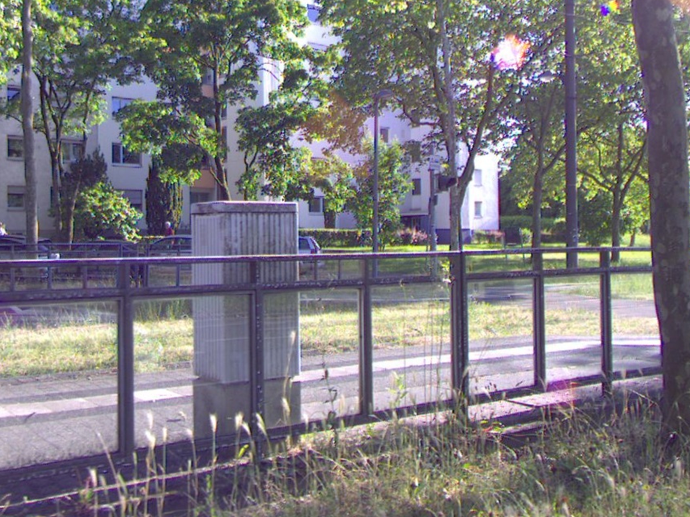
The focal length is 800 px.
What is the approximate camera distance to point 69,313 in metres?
11.8

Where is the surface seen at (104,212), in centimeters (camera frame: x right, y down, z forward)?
(-1289, -232, 4129)

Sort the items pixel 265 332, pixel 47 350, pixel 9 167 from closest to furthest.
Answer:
pixel 265 332 < pixel 47 350 < pixel 9 167

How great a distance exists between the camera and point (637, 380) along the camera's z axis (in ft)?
18.0

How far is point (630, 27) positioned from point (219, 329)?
2916 millimetres

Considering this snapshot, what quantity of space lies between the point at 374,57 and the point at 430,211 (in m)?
36.7

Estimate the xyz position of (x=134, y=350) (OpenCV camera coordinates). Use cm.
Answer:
(-236, 101, 874)

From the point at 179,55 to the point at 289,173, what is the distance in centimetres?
781

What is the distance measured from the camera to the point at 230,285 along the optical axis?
372 centimetres

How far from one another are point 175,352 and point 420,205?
2250 inches

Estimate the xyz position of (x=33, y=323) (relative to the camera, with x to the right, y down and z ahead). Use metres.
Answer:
(-4.47, 0.92, 10.93)

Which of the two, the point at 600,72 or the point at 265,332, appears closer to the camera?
the point at 265,332

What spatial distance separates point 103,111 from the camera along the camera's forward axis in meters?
46.6

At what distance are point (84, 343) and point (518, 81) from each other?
35.1 m

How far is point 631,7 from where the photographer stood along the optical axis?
4872 millimetres

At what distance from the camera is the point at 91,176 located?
44303 mm

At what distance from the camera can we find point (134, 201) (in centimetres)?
4860

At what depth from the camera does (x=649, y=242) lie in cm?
500

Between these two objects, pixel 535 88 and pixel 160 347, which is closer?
pixel 160 347

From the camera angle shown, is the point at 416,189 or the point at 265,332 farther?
the point at 416,189

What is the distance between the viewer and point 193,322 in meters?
4.01

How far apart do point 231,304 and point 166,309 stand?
30.5 feet

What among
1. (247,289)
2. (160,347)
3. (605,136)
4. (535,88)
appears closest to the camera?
(247,289)
